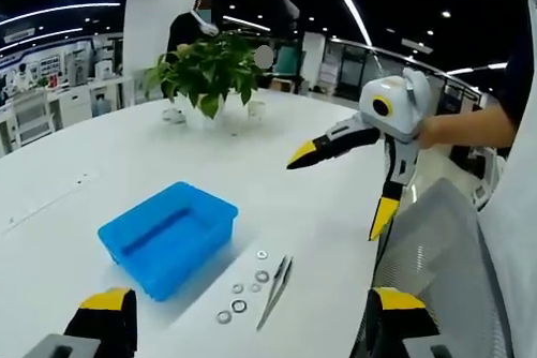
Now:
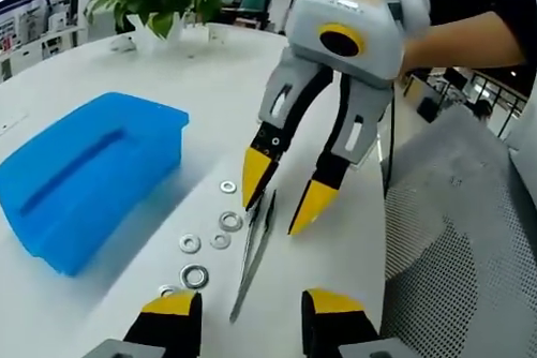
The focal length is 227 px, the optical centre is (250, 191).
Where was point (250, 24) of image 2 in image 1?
[285, 83]
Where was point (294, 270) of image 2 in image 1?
[298, 307]
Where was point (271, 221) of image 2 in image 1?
[287, 277]
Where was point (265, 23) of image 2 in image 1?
[299, 83]
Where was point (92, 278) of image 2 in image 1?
[174, 304]
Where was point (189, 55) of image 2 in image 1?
[232, 133]
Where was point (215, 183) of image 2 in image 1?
[254, 252]
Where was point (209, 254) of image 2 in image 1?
[248, 294]
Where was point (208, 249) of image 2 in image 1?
[247, 291]
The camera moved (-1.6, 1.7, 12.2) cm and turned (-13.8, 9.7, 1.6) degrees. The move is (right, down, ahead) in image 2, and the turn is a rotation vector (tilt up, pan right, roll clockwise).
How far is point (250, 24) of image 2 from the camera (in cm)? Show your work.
In image 1: (285, 83)
Lens distortion: too large to triangulate
Depth by eye ≈ 231.0 cm
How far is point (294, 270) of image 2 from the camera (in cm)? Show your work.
In image 1: (298, 307)
Lens distortion: too large to triangulate
Depth by eye ≈ 16.2 cm
